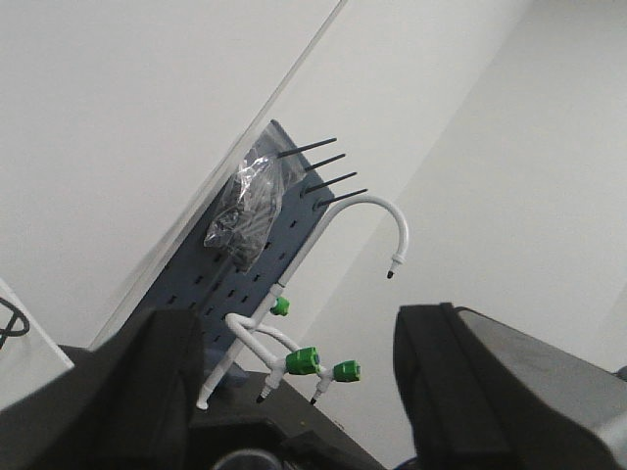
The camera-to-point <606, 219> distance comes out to 4.8 ft.
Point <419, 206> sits 5.5 ft from the camera.
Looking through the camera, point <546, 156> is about 5.2 ft away.
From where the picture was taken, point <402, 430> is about 4.9 ft away.
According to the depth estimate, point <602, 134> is 5.0 ft from the camera.
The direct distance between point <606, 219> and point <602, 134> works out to 0.9 ft.
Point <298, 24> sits 3.0 ft from the camera.
